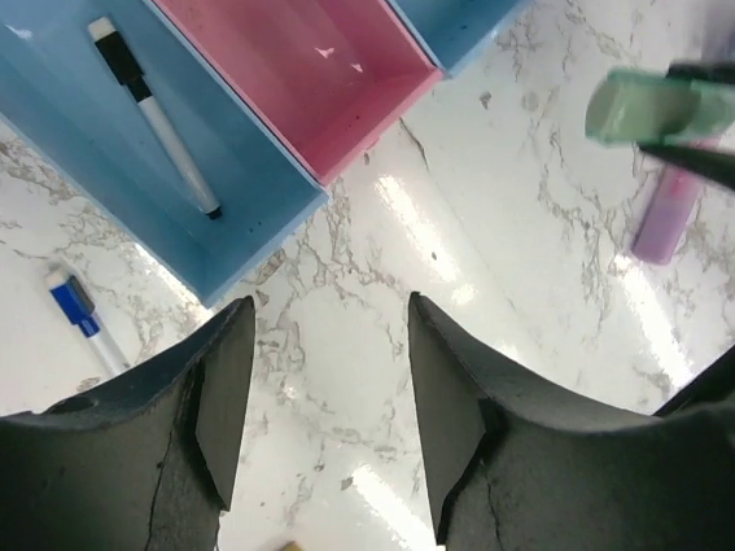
* **required lateral move for the blue bin near 213,125:** left
* **end effector approach offset of the blue bin near 213,125 (metres):** 0.144
* **gripper approach distance the dark cap near 118,57 (metres):** 0.145
